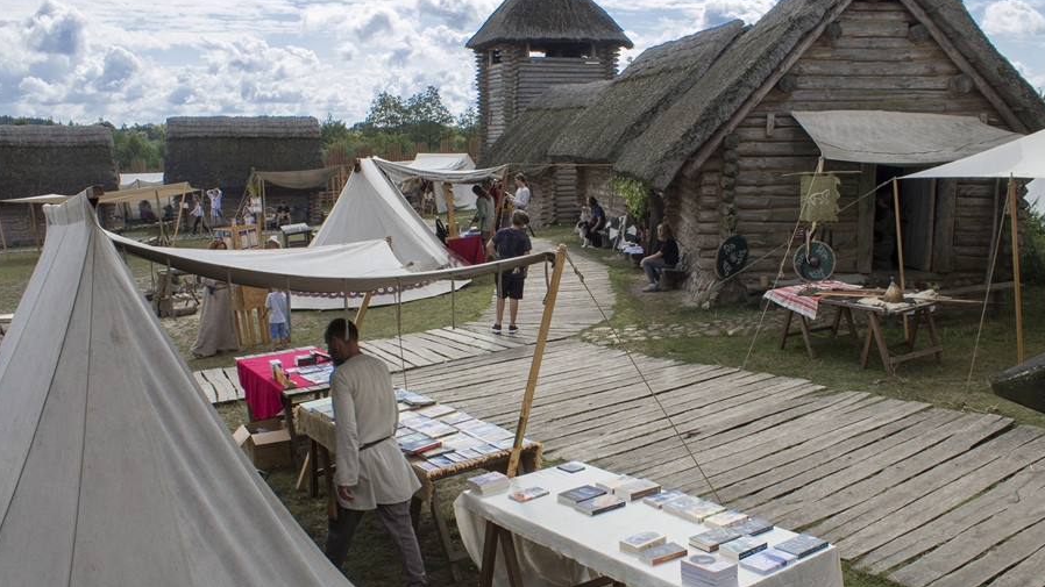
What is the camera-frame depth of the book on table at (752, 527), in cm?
405.9
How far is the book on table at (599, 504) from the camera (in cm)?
438.7
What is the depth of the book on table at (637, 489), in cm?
454.1
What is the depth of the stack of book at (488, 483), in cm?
471.9
